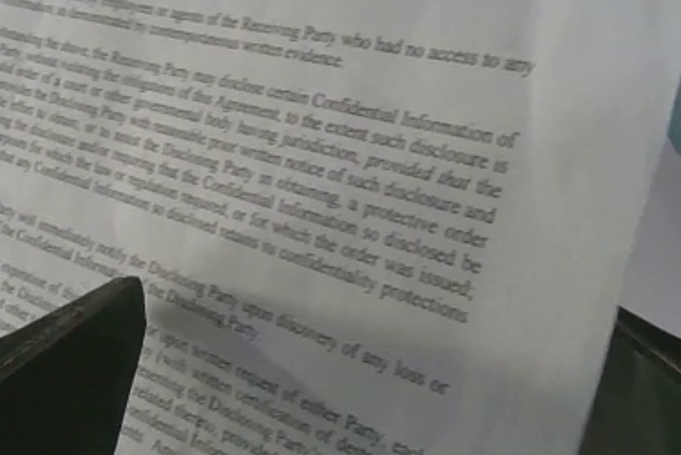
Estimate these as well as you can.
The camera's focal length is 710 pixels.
> What's the along-axis gap between the gripper tips and the paper near 321,64? Tell me briefly.
The paper near 321,64: 3.6 cm.
> How far does the paper near 321,64 sit to either side of the jaws? Tell me briefly.
Best guess: 0.4 cm left.
